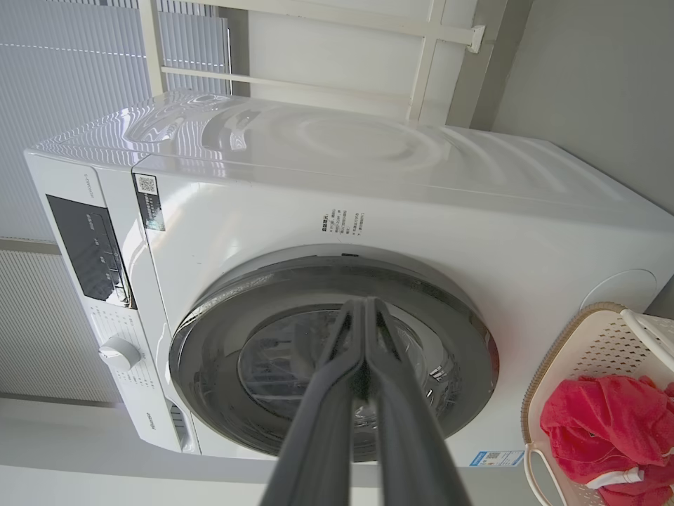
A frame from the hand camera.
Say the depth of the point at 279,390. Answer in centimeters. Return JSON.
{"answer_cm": 59.0}
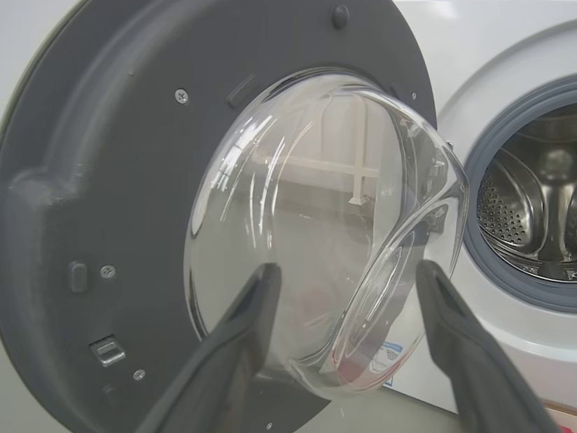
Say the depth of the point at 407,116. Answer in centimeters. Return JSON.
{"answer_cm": 29.5}
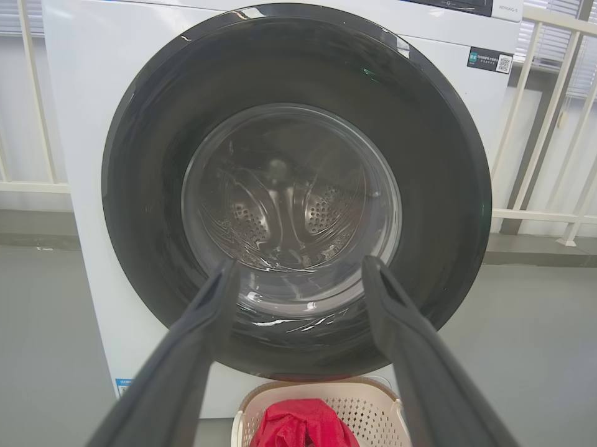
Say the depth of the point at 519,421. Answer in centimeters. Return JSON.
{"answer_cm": 65.6}
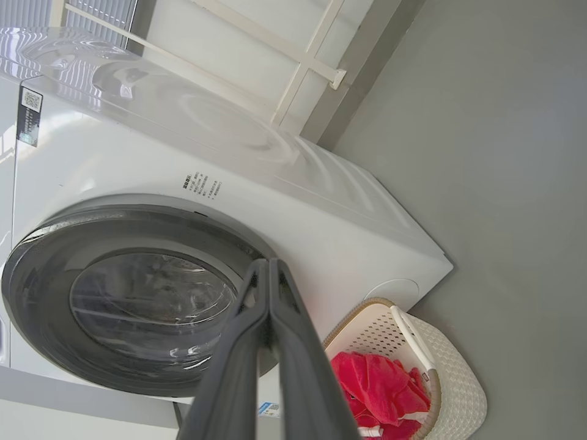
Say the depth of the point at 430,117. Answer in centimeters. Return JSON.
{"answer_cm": 76.1}
